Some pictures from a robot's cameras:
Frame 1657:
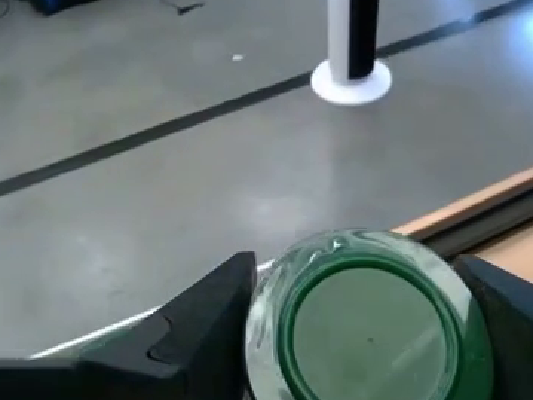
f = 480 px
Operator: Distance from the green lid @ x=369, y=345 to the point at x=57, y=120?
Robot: Between the point at x=57, y=120 and the green lid @ x=369, y=345, the distance is 6.3 feet.
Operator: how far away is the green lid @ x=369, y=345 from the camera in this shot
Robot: The range from the camera to the green lid @ x=369, y=345 is 0.3 feet.
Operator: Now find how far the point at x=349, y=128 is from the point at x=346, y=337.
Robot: The distance separating the point at x=346, y=337 and the point at x=349, y=128 is roughly 5.1 feet.
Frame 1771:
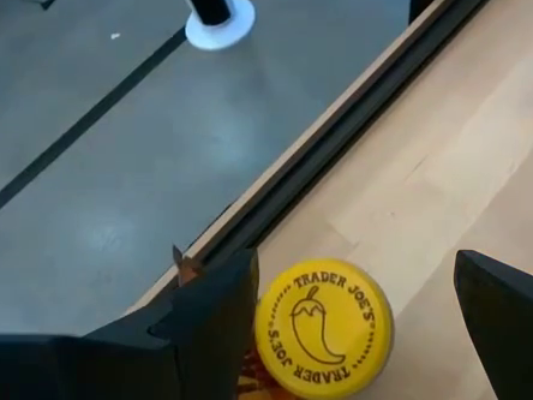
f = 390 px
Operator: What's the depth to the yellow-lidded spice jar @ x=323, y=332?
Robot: The yellow-lidded spice jar @ x=323, y=332 has a depth from the camera of 0.4 feet.
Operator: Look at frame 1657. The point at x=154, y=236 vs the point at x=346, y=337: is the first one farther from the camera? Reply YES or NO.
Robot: YES
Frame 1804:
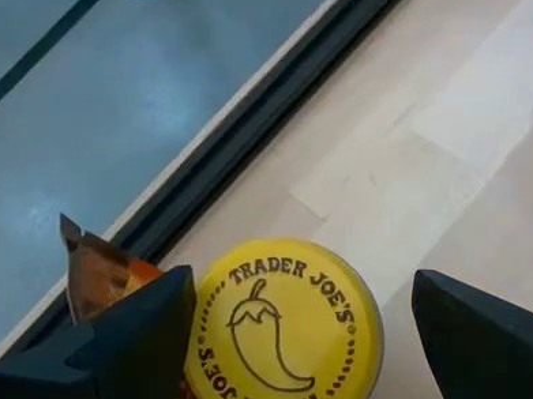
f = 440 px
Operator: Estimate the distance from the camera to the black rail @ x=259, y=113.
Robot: Measured from the camera, the black rail @ x=259, y=113 is 0.8 feet away.
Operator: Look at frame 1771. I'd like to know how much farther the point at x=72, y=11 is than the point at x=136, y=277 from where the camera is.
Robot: From the camera, the point at x=72, y=11 is more distant than the point at x=136, y=277 by 2.1 feet.
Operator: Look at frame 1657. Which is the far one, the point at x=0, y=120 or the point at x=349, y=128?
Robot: Measured from the camera, the farther of the point at x=0, y=120 and the point at x=349, y=128 is the point at x=0, y=120.
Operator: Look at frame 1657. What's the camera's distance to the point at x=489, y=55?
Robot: Relative to the camera, the point at x=489, y=55 sits at a depth of 5.9 feet.
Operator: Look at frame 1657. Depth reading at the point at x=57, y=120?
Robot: In camera coordinates, the point at x=57, y=120 has a depth of 5.9 feet.
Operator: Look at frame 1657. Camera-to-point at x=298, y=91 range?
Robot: The range from the camera to the point at x=298, y=91 is 5.8 feet.
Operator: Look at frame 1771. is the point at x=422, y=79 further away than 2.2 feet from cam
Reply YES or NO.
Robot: NO
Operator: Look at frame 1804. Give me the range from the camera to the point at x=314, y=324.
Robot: The camera sees the point at x=314, y=324 at a depth of 0.3 feet.
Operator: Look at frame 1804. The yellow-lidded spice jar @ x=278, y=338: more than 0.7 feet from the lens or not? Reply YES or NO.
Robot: NO
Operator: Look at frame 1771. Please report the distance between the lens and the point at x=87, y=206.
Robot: The camera sees the point at x=87, y=206 at a depth of 4.7 feet.
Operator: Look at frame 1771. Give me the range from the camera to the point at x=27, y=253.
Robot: The point at x=27, y=253 sits 4.6 feet from the camera.
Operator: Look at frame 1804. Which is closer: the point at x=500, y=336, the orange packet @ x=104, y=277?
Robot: Depth-wise, of the point at x=500, y=336 and the orange packet @ x=104, y=277, the nearer is the point at x=500, y=336.
